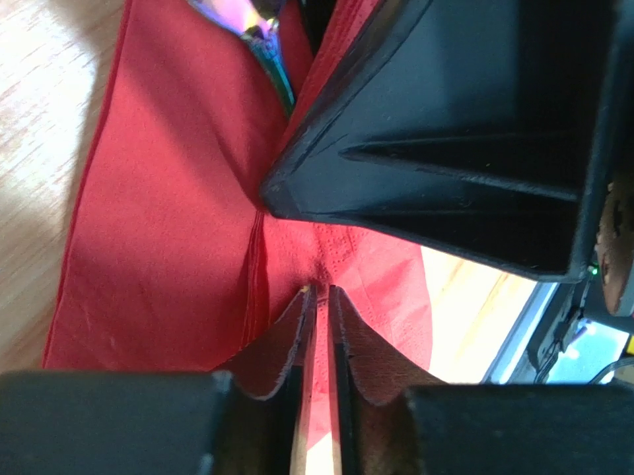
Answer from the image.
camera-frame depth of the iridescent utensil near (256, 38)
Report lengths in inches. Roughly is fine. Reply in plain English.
4 inches or so.
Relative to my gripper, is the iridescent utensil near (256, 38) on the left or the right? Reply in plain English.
The iridescent utensil near (256, 38)? left.
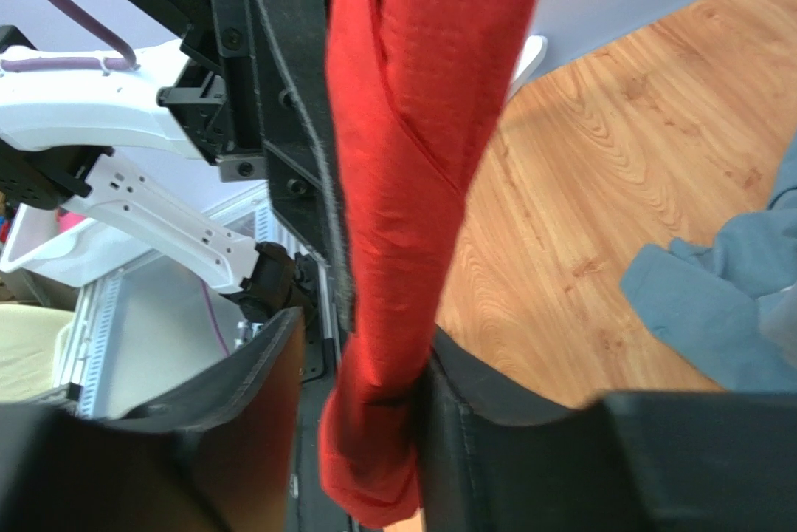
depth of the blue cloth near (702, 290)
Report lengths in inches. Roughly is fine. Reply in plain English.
16 inches or so.
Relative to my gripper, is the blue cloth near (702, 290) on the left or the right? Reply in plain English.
The blue cloth near (702, 290)? right.
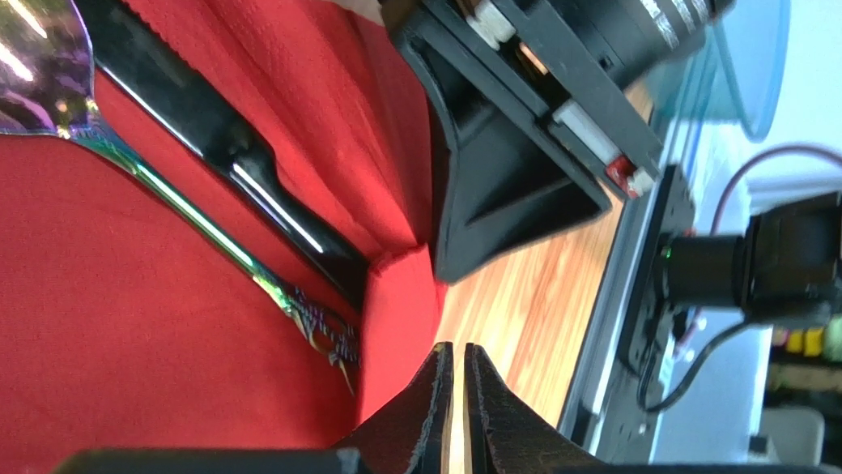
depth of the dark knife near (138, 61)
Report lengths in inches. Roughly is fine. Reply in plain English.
6 inches or so.
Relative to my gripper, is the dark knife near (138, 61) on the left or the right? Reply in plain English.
The dark knife near (138, 61)? left.
